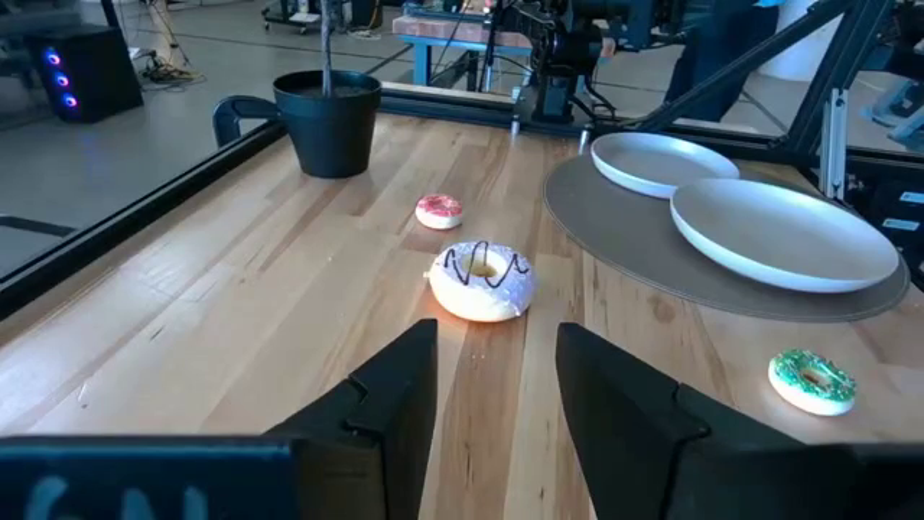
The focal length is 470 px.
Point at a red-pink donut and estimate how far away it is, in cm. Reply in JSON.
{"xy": [438, 211], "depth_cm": 49.0}
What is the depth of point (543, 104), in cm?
73.2
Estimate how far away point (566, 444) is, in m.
0.29
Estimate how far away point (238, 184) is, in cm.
54.8
